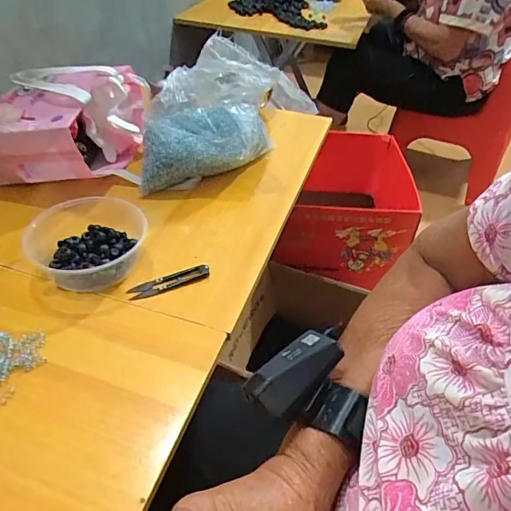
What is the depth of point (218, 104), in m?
0.642
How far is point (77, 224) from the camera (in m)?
0.530
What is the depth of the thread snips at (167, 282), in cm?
55.6
